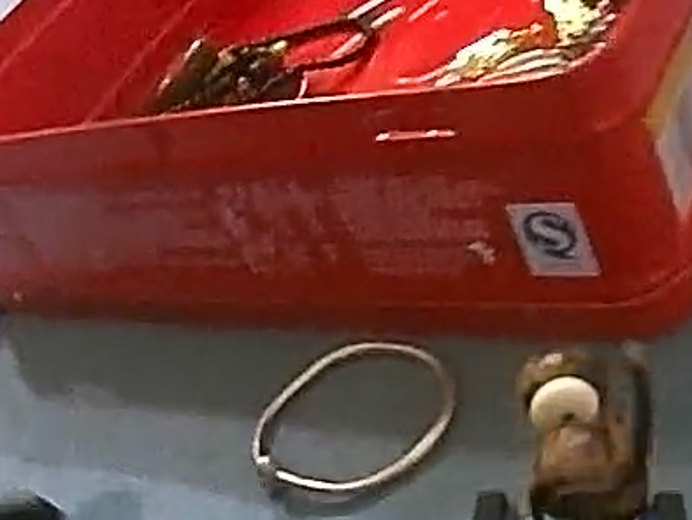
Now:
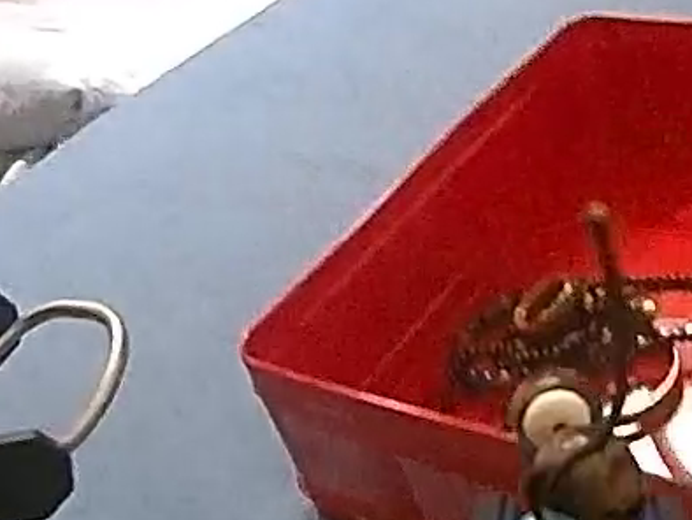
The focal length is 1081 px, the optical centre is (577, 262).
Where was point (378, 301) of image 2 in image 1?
[38, 103]
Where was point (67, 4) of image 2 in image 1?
out of view
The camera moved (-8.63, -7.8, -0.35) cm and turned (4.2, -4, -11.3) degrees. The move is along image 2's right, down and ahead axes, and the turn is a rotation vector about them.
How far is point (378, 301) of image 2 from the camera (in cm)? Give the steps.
Match in image 1: (38, 103)
Lens distortion: too large to triangulate
Depth by eye ≈ 36.6 cm
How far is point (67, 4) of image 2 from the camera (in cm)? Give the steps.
Match in image 1: out of view, so can't triangulate
Depth by eye ≈ 204.6 cm
